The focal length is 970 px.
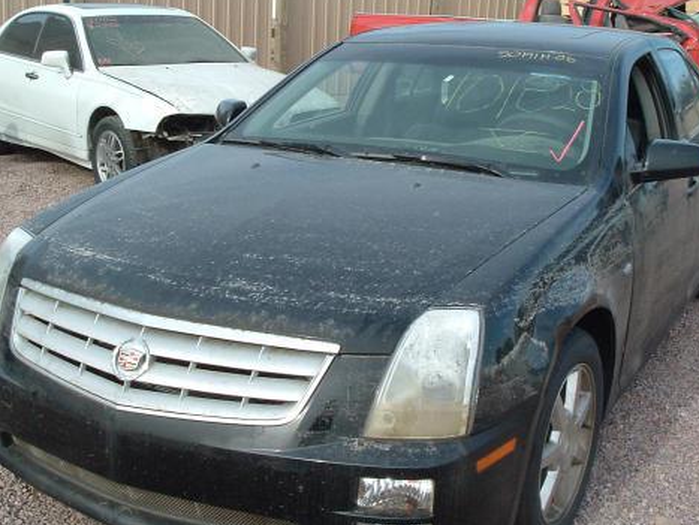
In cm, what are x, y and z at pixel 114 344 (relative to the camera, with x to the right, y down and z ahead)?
(-64, 22, 263)

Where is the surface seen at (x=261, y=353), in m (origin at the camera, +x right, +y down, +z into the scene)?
(-0.23, 0.23, 2.49)

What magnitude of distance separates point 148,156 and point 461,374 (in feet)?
17.7

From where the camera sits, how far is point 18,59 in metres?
8.72

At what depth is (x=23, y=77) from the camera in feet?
28.0

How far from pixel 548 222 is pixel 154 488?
1446 mm

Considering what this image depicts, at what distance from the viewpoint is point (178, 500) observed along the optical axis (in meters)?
2.58

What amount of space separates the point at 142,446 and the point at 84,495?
0.32 meters

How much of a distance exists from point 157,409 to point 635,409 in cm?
241

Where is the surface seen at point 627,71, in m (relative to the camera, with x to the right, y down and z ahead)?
(1.13, -0.78, 3.90)

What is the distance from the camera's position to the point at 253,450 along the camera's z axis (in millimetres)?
2432

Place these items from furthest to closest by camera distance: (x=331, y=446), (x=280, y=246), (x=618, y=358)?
(x=618, y=358)
(x=280, y=246)
(x=331, y=446)

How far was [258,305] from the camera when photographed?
2.56 m

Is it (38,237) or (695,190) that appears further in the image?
(695,190)

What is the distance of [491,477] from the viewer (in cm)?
252

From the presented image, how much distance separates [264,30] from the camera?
45.1 ft

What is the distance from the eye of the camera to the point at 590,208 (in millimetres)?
3234

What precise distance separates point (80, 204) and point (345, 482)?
60.2 inches

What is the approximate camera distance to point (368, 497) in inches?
95.5

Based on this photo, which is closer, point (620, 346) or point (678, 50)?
point (620, 346)

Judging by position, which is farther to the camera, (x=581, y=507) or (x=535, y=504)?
(x=581, y=507)

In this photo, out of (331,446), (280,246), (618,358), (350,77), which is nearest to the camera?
(331,446)

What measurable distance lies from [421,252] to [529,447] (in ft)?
2.10
